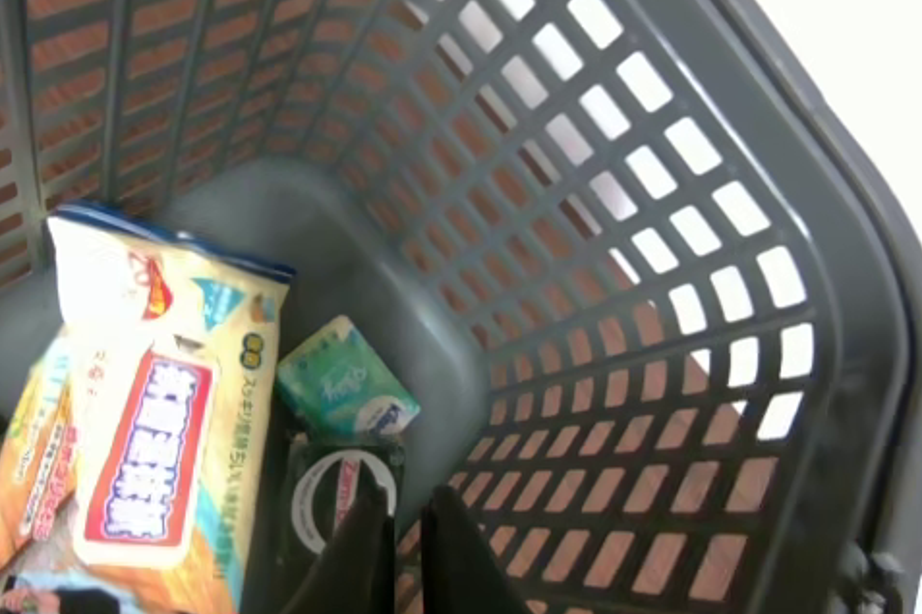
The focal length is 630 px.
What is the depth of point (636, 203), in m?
0.306
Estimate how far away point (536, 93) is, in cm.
30.6
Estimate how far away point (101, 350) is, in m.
0.281
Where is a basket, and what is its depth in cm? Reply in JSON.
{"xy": [520, 136], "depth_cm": 32.4}
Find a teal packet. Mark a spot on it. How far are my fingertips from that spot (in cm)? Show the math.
Where the fingertips would meet: at (395, 521), depth: about 9.5 cm
Teal packet: at (341, 389), depth: about 35.5 cm
Forward = object depth - fingertip depth = 35.5 - 9.5 = 26.0 cm
Right of the fingertips: about -3.3 cm
Down from the fingertips: about 1.7 cm
Distance = sqrt(forward^2 + right^2 + down^2) = sqrt(26.0^2 + (-3.3)^2 + 1.7^2) = 26.3 cm
